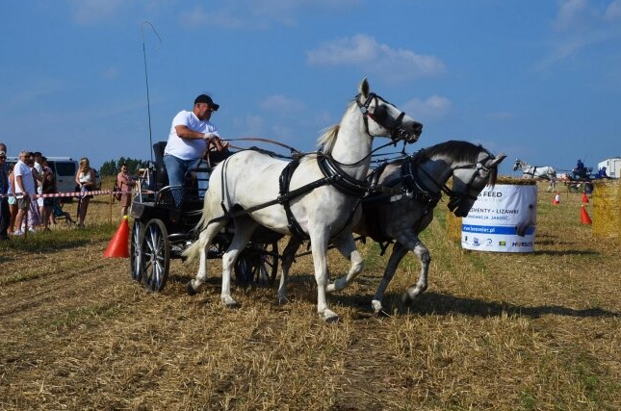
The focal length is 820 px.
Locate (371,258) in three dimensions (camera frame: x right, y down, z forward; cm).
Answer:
(114, 100, 1543)

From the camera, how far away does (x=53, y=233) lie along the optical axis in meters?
18.4

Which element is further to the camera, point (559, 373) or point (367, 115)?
point (367, 115)

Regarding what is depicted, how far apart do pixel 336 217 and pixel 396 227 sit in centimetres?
98

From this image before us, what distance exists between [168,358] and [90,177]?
18119 mm

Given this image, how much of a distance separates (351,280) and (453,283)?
362cm

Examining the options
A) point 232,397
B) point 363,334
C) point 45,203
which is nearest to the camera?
point 232,397

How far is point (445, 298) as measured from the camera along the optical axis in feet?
33.4

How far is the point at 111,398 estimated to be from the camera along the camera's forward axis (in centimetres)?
523

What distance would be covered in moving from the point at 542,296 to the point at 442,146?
9.18 ft

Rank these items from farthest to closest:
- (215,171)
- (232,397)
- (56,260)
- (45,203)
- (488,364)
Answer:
(45,203) > (56,260) > (215,171) > (488,364) > (232,397)

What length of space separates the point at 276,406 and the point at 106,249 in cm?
1035

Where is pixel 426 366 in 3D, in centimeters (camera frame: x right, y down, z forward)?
(91, 126, 642)

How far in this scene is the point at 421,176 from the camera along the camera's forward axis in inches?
353

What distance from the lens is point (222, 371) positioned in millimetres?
5987

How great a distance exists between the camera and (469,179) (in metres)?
9.33

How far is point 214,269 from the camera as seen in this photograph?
12645 mm

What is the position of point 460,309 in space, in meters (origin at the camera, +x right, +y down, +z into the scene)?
(1.71, 1.19, 9.34)

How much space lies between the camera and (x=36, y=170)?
20.4 meters

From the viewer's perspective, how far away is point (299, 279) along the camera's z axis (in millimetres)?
11749

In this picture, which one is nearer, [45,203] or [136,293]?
[136,293]

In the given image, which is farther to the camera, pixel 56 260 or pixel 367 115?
pixel 56 260

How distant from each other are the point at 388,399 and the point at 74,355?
255 centimetres
